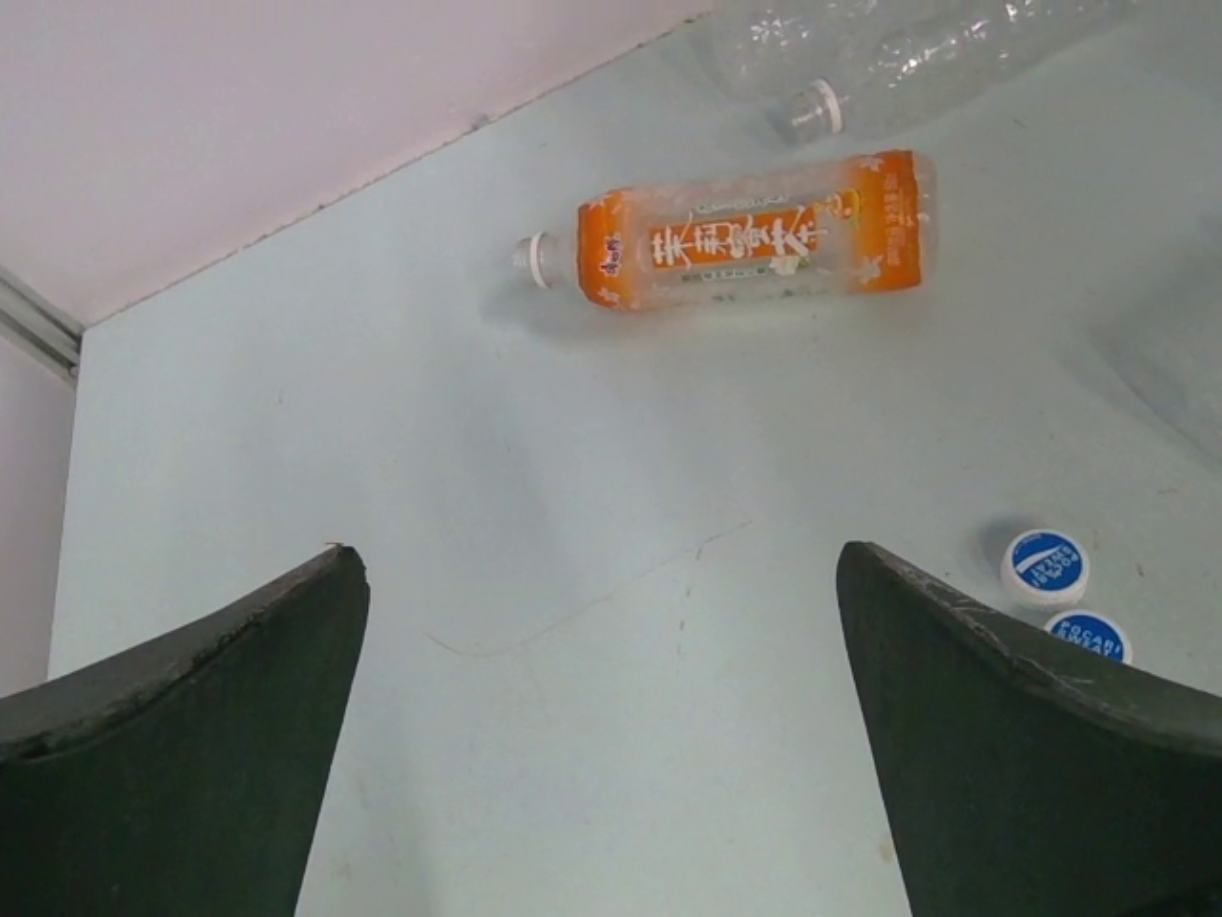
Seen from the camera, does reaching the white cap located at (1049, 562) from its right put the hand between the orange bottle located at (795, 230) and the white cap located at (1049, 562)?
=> no
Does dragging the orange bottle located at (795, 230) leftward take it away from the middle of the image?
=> no
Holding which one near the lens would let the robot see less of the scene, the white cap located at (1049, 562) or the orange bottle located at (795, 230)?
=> the orange bottle
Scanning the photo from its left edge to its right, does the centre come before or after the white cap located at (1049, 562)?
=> before
